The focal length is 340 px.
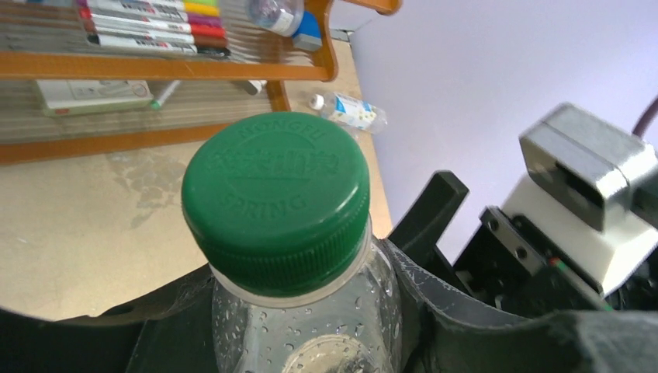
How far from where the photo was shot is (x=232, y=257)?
0.066 metres

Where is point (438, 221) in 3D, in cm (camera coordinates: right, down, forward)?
(5.9, 1.8, 18.7)

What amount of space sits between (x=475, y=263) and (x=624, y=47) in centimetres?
59.3

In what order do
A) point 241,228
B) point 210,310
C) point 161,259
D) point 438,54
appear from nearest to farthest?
1. point 241,228
2. point 210,310
3. point 161,259
4. point 438,54

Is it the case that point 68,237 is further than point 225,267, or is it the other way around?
point 68,237

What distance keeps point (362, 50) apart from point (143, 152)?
618 millimetres

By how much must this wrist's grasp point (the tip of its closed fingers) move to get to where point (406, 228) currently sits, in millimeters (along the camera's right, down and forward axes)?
(50, -2, 48)

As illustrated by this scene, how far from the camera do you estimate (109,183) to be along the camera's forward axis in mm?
434

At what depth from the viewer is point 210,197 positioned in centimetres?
6.9

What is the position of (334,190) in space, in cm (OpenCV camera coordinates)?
(0.0, 0.0, 6.9)

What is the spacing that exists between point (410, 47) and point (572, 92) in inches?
13.79

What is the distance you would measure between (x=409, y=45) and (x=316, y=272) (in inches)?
32.25

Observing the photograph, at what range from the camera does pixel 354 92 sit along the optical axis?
842mm

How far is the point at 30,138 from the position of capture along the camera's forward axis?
0.380 meters

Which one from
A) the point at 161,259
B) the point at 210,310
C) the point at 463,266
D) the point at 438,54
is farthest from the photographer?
the point at 438,54

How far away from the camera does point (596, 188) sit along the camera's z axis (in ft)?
0.378

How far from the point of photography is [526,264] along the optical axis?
16.4 cm

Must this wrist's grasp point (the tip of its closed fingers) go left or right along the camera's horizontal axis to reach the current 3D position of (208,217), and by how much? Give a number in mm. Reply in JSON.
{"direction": "left", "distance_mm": 18}

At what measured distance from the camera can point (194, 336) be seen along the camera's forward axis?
78 mm

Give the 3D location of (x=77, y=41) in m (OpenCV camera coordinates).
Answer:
(-0.231, -0.133, 0.297)

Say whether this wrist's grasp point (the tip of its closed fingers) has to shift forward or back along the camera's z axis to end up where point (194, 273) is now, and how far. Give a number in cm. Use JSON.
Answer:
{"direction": "back", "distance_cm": 4.9}

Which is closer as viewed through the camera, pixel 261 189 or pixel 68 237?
pixel 261 189

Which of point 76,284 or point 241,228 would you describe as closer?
point 241,228

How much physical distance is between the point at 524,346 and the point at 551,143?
113mm

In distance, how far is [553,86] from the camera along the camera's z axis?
0.613 metres

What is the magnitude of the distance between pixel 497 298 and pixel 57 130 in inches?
19.44

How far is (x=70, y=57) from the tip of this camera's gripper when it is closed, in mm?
300
